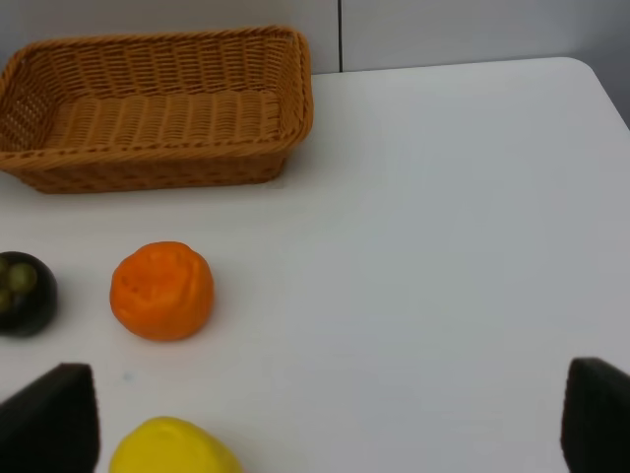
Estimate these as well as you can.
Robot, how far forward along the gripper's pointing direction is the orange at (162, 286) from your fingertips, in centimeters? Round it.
About 28 centimeters.

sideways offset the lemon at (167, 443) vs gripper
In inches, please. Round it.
Left 3 inches.

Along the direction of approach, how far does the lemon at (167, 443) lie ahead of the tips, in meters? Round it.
About 0.18 meters.

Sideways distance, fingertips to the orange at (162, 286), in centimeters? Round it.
Left 11 centimeters.

